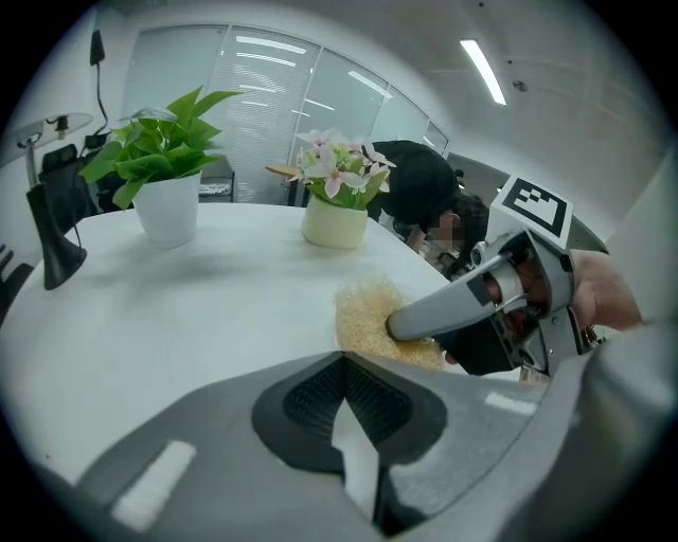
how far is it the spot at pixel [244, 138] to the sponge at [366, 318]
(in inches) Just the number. 89.1
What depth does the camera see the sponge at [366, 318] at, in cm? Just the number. 12.1
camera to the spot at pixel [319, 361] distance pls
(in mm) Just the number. 91
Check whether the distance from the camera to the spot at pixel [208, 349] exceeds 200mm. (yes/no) No
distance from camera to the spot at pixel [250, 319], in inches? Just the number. 5.4
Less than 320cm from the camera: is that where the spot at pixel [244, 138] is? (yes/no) Yes
